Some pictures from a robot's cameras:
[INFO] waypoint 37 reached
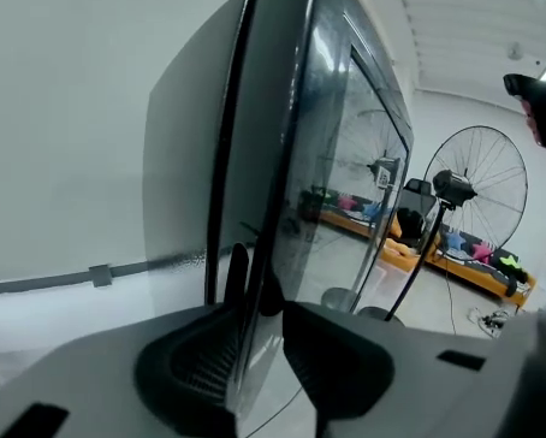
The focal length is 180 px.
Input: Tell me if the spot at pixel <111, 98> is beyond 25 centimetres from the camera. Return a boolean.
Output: True
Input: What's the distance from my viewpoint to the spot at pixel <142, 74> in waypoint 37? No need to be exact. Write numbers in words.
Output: Thirty-seven centimetres.
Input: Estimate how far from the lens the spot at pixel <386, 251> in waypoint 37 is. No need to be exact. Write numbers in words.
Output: One hundred forty-nine centimetres.
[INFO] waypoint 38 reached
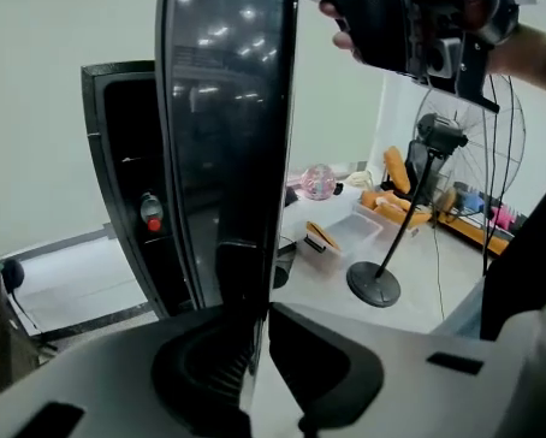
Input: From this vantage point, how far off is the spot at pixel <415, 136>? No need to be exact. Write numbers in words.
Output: One hundred eighty-four centimetres.
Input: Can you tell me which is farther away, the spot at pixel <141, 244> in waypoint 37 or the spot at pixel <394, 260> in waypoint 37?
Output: The spot at pixel <394, 260> in waypoint 37.
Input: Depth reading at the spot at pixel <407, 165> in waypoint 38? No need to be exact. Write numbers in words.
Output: One hundred eighty-eight centimetres.
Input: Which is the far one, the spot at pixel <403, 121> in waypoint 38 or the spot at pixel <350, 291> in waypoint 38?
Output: The spot at pixel <403, 121> in waypoint 38.
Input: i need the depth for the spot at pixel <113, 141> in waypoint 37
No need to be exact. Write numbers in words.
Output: Forty centimetres.
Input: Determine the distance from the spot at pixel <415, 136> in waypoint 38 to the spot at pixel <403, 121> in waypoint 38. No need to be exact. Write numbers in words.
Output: Thirty-two centimetres.
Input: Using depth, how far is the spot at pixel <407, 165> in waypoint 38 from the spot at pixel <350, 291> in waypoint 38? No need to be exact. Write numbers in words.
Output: One hundred seventy-five centimetres.
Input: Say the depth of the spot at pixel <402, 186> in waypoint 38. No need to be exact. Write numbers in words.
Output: One hundred sixty-eight centimetres.
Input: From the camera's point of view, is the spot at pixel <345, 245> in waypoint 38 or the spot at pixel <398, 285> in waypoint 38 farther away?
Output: The spot at pixel <345, 245> in waypoint 38.
